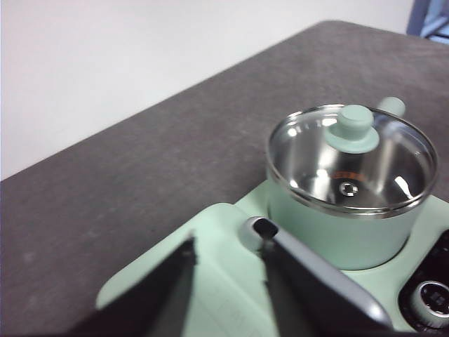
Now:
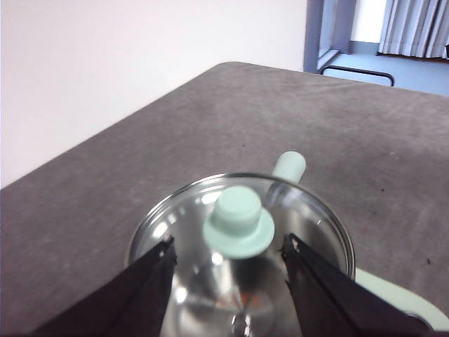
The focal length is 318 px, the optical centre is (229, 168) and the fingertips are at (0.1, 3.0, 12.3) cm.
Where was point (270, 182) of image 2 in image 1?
[374, 114]
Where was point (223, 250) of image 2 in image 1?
[338, 147]
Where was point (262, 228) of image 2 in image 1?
[369, 137]
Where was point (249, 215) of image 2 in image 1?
[364, 123]
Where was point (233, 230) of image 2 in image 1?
[347, 135]
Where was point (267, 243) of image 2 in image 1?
[372, 148]
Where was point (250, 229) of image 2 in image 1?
[361, 135]
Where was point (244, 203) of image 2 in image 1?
[361, 115]
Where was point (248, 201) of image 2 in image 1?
[364, 114]
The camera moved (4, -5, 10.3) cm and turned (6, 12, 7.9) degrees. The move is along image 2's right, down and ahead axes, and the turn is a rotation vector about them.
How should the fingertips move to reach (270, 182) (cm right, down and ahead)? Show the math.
Match in image 1: (374, 114)
Lens distortion: small
Corrected for the turn = (374, 114) rotated by (-6, -12, -7.9) degrees = (293, 137)
Disparity in y = 137 - 182 = -45 px
Pixels from centre = 137 - 168 = -31 px
Depth = (focal length * move down - pixels from centre * move ahead) / disparity = (318 * (-5) - (-31) * 10.3) / (-45) = (-1590 - (-319.3)) / (-45) = -1270.7 / (-45) = 28.2 cm
Right of the camera = (x - centre x) * depth / focal length = (270 - 229) * 28.2 / 318 = 3.6 cm
Down from the camera = (y - centre y) * depth / focal length = (182 - 168) * 28.2 / 318 = 1.2 cm
From the fingertips = (right, down, depth) - fingertips = (3.6, 1.2, 28.2) - (0.1, 3.0, 12.3) = (3.5, -1.8, 15.9) cm
Between the fingers? no
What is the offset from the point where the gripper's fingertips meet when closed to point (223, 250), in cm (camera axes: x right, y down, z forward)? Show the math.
Match in image 1: (338, 147)
Lens distortion: small
Corrected for the turn = (338, 147) rotated by (-6, -12, -7.9) degrees = (266, 171)
Disparity in y = 171 - 250 = -79 px
Pixels from centre = 171 - 168 = 3 px
Depth = (focal length * move down - pixels from centre * move ahead) / disparity = (318 * (-5) - 3 * 10.3) / (-79) = (-1590 - 30.9) / (-79) = -1620.9 / (-79) = 20.5 cm
Right of the camera = (x - centre x) * depth / focal length = (223 - 229) * 20.5 / 318 = -0.4 cm
Down from the camera = (y - centre y) * depth / focal length = (250 - 168) * 20.5 / 318 = 5.3 cm
From the fingertips = (right, down, depth) - fingertips = (-0.4, 5.3, 20.5) - (0.1, 3.0, 12.3) = (-0.5, 2.3, 8.2) cm
Between the fingers? no
